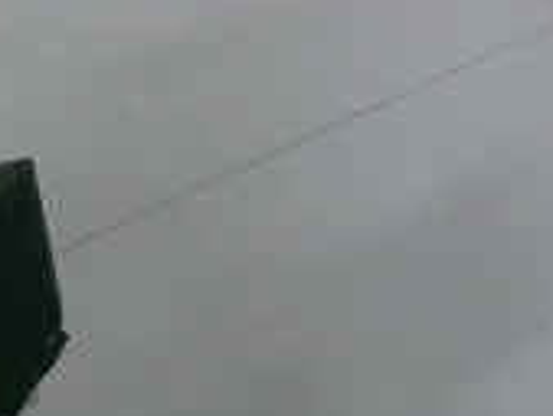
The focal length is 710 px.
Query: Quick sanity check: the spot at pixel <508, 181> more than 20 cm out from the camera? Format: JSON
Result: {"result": false}
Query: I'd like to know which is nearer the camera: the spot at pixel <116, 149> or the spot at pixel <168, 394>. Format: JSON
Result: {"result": "spot at pixel <168, 394>"}
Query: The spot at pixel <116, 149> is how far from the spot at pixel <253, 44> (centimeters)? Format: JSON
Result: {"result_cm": 4.4}
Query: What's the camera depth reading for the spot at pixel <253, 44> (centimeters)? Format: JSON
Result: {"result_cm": 18.7}
